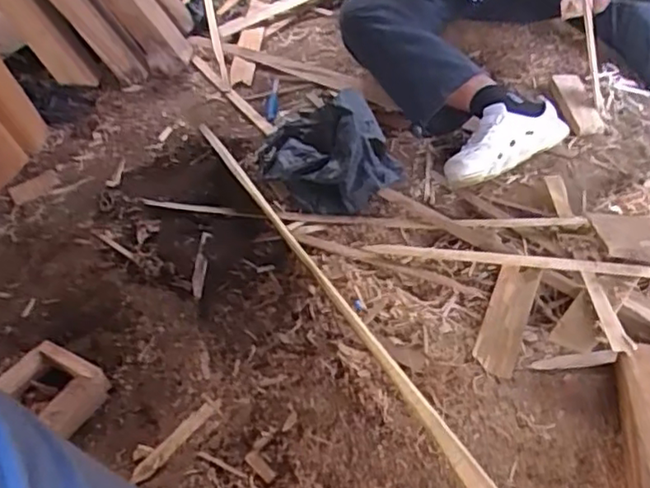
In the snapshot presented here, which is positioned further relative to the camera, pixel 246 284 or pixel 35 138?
pixel 35 138

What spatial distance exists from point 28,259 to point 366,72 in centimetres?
86.8

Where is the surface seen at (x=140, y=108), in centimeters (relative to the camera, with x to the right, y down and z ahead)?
(-45.4, -33.4, 159.8)

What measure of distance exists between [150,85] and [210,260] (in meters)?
0.819

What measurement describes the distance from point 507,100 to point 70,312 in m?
0.855

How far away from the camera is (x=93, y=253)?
1.158 m

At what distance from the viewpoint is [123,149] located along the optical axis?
57.24 inches

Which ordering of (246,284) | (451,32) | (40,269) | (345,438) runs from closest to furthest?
(345,438), (246,284), (40,269), (451,32)

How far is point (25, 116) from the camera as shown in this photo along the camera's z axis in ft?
4.964

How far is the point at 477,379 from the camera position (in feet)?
2.794

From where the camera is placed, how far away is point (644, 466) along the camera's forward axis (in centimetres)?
68.6

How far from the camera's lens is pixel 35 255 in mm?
1226

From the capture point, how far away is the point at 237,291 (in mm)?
1037

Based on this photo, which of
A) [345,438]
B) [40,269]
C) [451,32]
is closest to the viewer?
[345,438]

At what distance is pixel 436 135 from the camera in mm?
1308

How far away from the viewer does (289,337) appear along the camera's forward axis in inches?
37.37

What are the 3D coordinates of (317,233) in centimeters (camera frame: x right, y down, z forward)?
(-1.3, -1.8, 110.5)

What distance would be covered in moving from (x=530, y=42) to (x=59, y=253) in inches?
46.59

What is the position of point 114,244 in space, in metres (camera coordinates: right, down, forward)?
(-0.373, 0.001, 1.151)

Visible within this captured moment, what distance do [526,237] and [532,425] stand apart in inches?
13.05

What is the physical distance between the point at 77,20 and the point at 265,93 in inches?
22.60

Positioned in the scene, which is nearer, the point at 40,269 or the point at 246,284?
the point at 246,284
